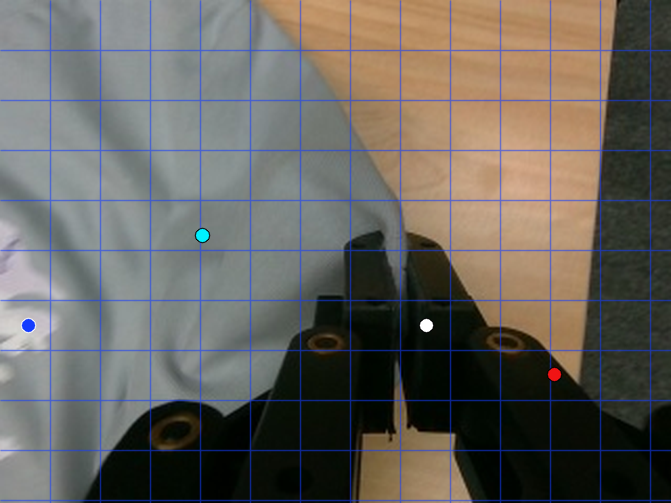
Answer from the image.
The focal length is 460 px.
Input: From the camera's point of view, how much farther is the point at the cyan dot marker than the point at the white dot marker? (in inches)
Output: 3.8 in
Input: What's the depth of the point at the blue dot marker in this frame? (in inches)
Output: 6.6 in
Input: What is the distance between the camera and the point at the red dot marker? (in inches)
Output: 2.6 in
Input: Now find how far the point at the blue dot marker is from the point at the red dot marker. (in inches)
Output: 7.0 in
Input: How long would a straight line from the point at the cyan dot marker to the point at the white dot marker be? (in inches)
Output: 4.7 in
